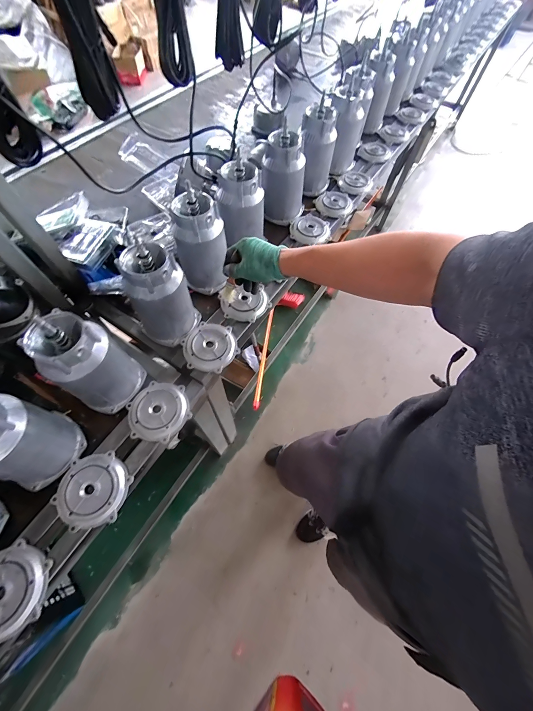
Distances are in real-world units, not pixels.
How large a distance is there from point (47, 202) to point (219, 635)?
1.68 m

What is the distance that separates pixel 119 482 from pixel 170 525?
2.730 ft

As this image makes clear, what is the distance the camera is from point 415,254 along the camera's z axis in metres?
0.37

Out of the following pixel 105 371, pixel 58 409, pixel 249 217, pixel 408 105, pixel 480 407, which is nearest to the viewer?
pixel 480 407

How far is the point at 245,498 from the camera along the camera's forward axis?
1249 mm

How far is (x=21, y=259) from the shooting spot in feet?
1.82

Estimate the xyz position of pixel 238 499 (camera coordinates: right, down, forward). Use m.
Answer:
(-0.125, 0.644, 1.247)

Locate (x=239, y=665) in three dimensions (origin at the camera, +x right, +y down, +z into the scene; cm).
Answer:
(-10.2, 114.9, 103.2)

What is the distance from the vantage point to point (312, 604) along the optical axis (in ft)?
3.62

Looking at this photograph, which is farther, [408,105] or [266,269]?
[408,105]

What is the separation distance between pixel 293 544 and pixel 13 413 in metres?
1.15

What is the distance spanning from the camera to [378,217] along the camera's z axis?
207.9 cm

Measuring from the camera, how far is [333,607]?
1.09 m

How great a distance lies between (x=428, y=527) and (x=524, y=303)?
205mm

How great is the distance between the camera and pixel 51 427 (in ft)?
1.65

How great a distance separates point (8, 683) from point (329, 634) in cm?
121.0

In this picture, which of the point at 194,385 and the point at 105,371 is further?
the point at 194,385

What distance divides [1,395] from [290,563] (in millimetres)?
1192

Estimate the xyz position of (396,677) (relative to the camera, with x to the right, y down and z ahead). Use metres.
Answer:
(0.456, 1.126, 0.972)

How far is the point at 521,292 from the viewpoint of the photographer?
20.5 cm

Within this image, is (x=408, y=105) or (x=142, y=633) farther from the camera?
(x=408, y=105)

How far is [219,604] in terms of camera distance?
1104 mm

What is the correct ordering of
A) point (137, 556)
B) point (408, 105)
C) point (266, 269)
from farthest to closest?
point (408, 105) → point (137, 556) → point (266, 269)
